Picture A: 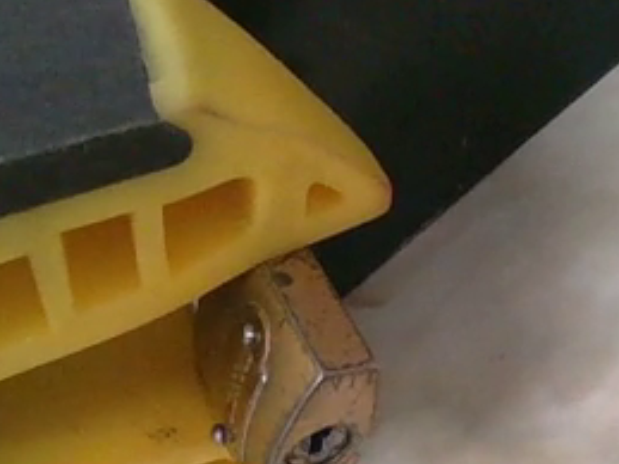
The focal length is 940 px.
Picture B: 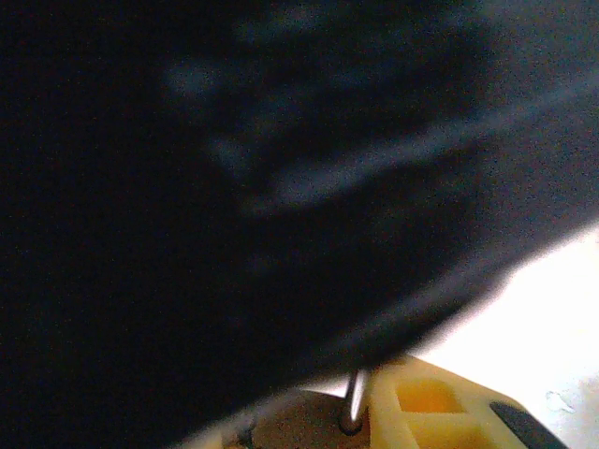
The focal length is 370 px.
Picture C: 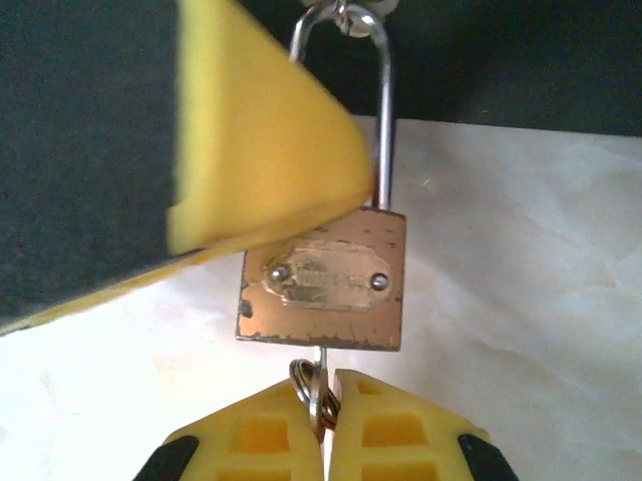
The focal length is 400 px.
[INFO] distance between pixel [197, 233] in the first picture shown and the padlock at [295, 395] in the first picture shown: 21 mm
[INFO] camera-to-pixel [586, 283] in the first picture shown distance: 142 mm
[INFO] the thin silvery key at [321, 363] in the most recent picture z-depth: 82 mm
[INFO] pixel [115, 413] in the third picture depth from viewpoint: 148 mm
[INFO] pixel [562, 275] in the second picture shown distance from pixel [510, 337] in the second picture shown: 33 mm
